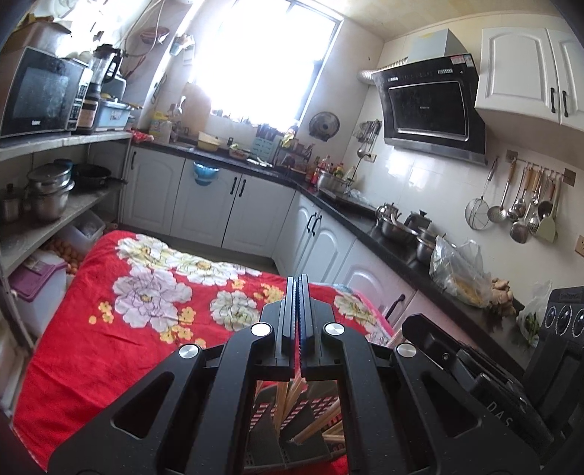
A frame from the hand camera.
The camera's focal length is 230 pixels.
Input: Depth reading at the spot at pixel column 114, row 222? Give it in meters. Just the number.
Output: 1.26
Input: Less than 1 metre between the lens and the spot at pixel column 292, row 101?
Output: No
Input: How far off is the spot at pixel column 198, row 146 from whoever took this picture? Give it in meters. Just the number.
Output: 1.65
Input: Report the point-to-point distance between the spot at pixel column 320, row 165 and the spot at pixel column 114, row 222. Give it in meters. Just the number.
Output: 1.68
